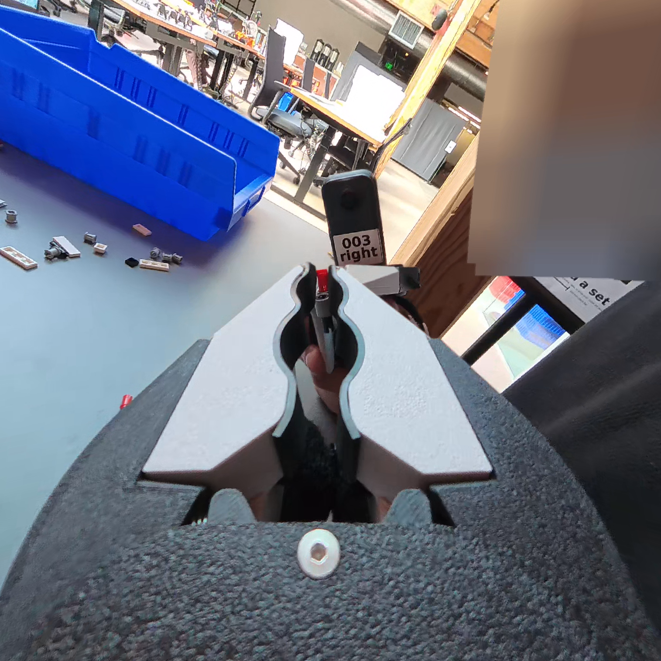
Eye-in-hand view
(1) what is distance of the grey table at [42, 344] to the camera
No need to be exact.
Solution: around 8 in
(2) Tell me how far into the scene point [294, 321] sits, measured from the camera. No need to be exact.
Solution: around 4 in
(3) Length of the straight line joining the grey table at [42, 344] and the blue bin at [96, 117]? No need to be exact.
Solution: around 9 in
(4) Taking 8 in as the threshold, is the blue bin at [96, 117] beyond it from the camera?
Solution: yep
